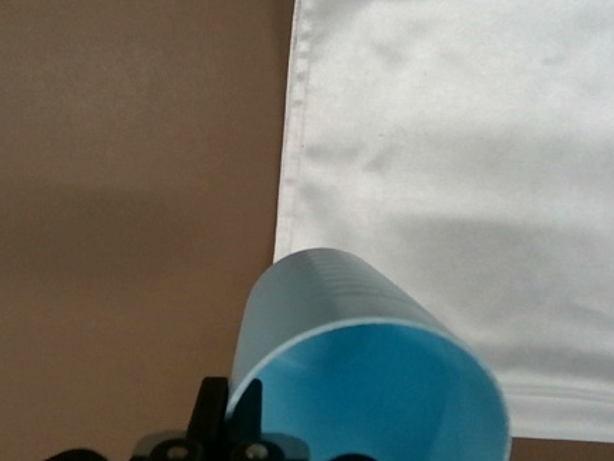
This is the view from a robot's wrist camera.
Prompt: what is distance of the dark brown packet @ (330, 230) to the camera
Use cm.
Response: I don't see the dark brown packet anywhere in the frame.

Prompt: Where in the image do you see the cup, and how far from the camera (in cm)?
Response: (374, 382), 20.8 cm

